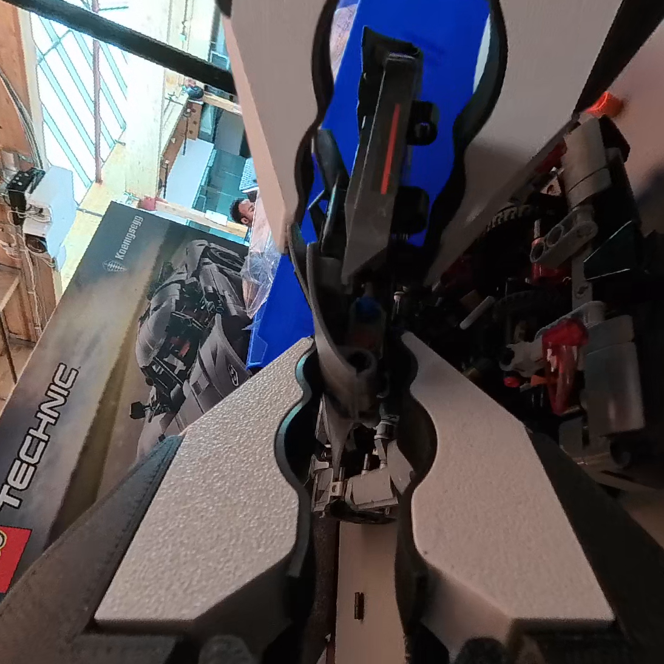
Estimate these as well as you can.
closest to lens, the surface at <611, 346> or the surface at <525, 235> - the surface at <611, 346>
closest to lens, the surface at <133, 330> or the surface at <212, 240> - the surface at <133, 330>
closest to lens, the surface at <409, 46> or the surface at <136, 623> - the surface at <136, 623>
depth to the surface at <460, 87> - 28.7 centimeters
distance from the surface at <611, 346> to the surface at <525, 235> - 7.1 centimeters
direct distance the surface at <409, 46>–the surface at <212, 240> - 43.5 centimeters
